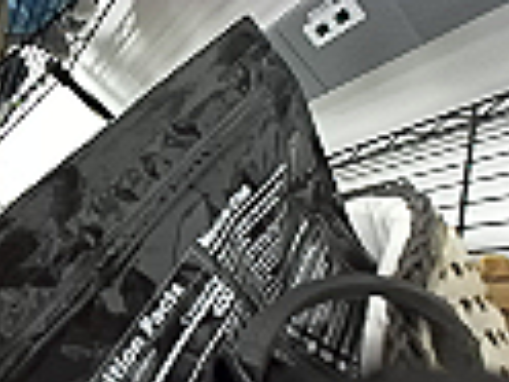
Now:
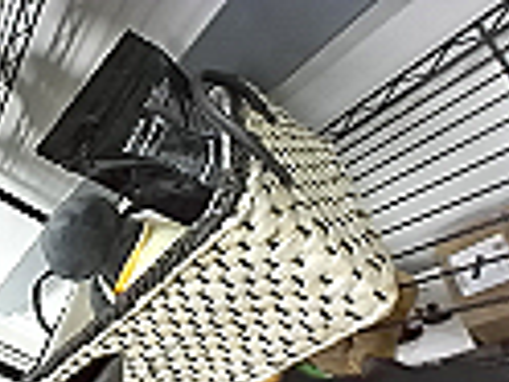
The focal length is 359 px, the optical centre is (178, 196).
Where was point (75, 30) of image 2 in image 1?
out of view
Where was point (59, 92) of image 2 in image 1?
out of view
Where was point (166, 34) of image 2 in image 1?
out of view
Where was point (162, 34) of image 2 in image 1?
out of view
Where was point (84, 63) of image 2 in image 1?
out of view
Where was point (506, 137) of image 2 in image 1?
out of view
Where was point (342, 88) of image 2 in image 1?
out of view
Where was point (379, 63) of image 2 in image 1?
out of view
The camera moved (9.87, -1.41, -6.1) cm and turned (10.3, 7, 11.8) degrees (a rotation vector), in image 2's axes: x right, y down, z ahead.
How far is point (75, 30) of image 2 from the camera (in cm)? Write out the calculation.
Same point in image 1: out of view, so can't triangulate
Depth ≈ 54.8 cm
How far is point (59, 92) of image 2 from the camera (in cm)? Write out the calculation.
Same point in image 1: out of view, so can't triangulate
Depth ≈ 65.5 cm
